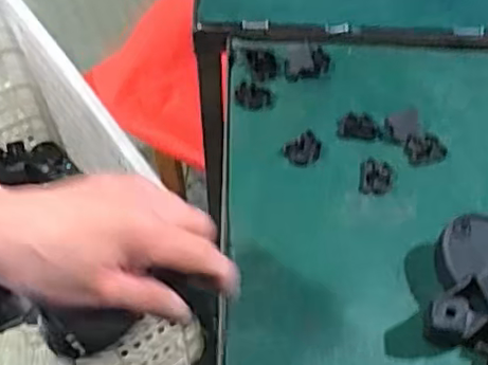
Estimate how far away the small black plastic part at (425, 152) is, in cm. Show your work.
Opposite edges: (403, 149), (447, 149)
Physical size ≈ 3.7 cm
Apparent size = 447 − 403 = 44 px
Focal length ≈ 640 px
Depth = focal length × physical size / apparent size = 640 × 3.7 / 44 = 53.8 cm
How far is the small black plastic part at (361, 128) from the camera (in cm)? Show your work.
Opposite edges: (337, 125), (379, 129)
Physical size ≈ 3.6 cm
Apparent size = √((379 − 337)² + (129 − 125)²) = 42 px
Depth = focal length × physical size / apparent size = 640 × 3.6 / 42 = 54.9 cm
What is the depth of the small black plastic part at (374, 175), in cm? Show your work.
Opposite edges: (375, 159), (375, 196)
Physical size ≈ 3.0 cm
Apparent size = 196 − 159 = 37 px
Depth = focal length × physical size / apparent size = 640 × 3.0 / 37 = 51.9 cm
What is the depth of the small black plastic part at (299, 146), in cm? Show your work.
Opposite edges: (288, 161), (319, 140)
Physical size ≈ 3.1 cm
Apparent size = √((319 − 288)² + (161 − 140)²) = 37 px
Depth = focal length × physical size / apparent size = 640 × 3.1 / 37 = 53.6 cm
